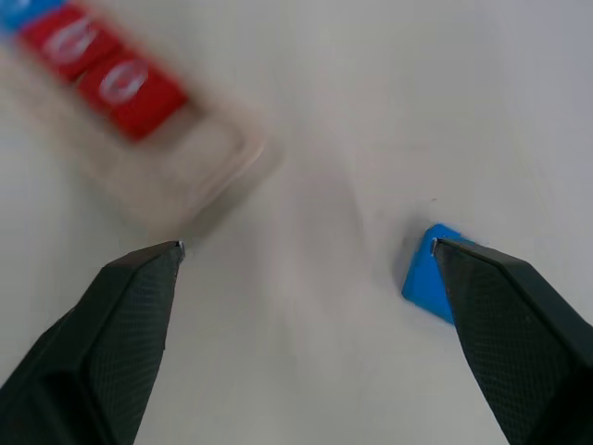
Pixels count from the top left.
Operator: Give the 3D distance separating point (268,279) and point (489,375). Use inches. A rough figure will do. Leave out the unit.
Robot: 3
Operator: Give the 3D distance separating point (321,205) and point (553,317). Use inches. A rough figure will do. Leave out the unit.
Robot: 4
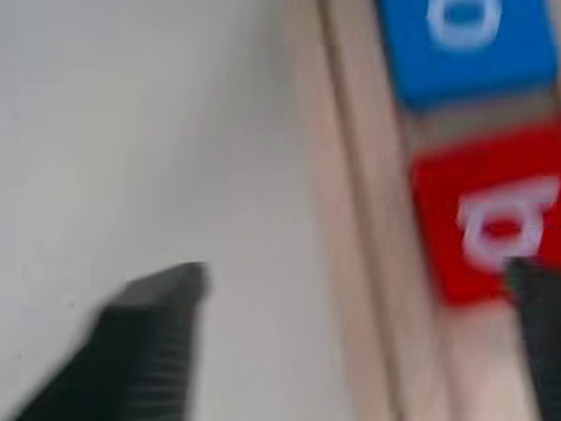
Operator: Give the 3D distance separating point (121,154) and point (348,390). Use inches. A rough figure will do. Leave out the unit.
Robot: 3
Operator: Give the 3D distance separating point (467,204) and point (253,131). Use inches. A rough figure will do. Leave out the unit.
Robot: 2
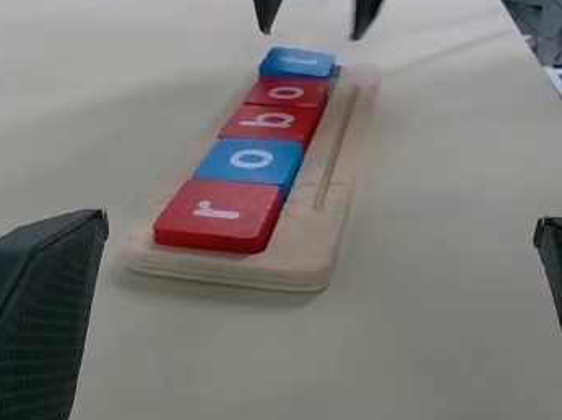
Operator: Give the 3D distance separating point (359,203) and point (437,210). Use inches. A rough figure will do. Leave out the unit.
Robot: 1
Operator: Give the 3D distance separating point (82,271) and point (415,197). Use inches. A rough figure will do. Leave out the unit.
Robot: 6
